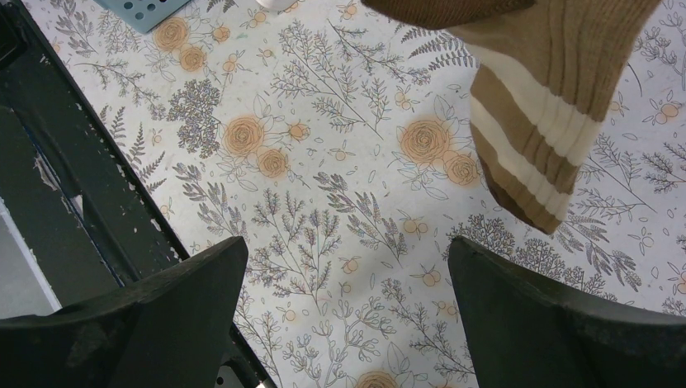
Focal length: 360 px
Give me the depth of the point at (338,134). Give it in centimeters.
33.1 cm or so.
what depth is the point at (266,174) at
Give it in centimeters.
Approximately 33.5 cm.
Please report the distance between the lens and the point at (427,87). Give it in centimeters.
It's roughly 32.7 cm from the lens.
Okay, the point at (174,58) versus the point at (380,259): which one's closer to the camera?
Closer: the point at (380,259)
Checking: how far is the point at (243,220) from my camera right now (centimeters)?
It's 33.0 cm away.
